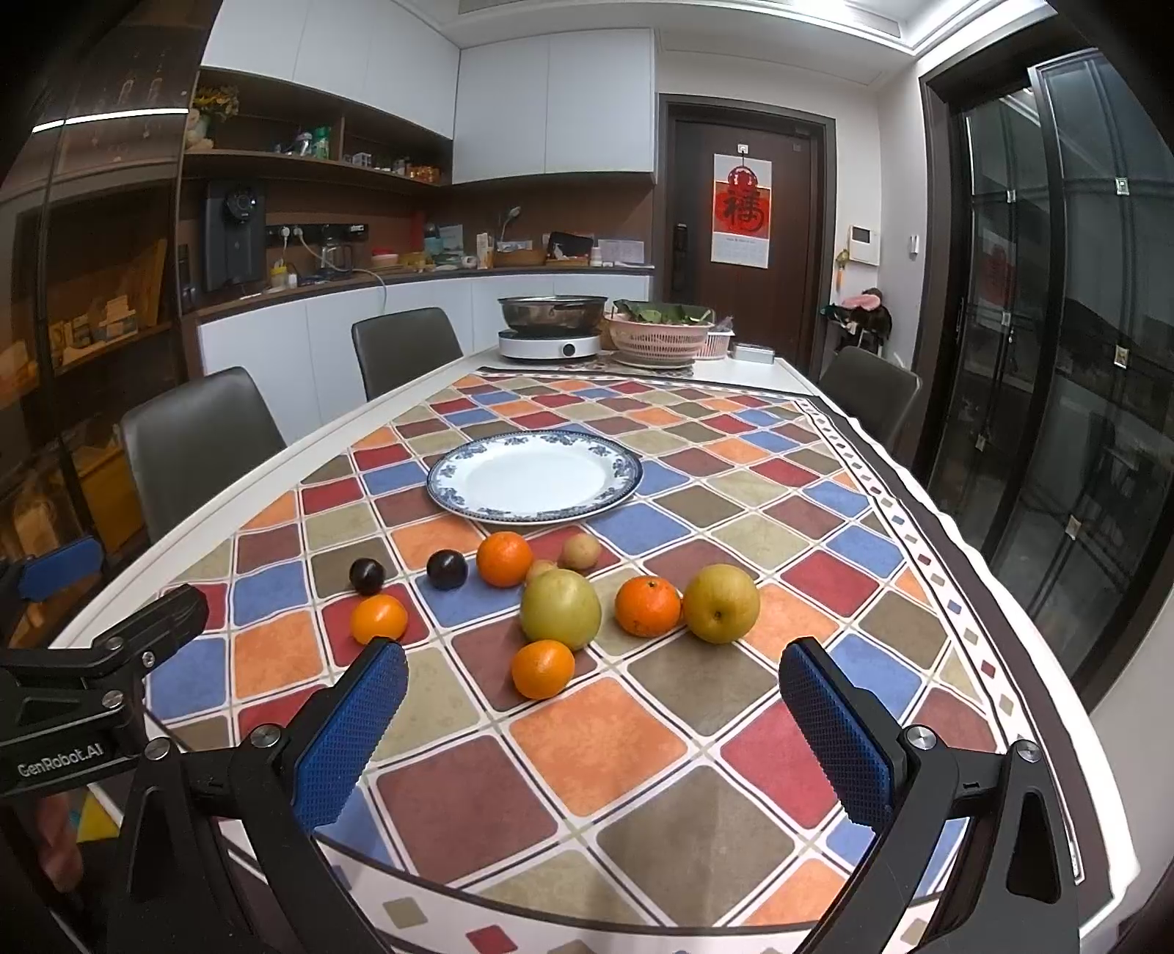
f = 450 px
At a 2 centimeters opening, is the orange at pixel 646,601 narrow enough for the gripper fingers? No.
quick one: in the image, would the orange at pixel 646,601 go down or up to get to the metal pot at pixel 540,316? Up.
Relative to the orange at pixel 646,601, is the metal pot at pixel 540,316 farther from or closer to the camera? Farther.
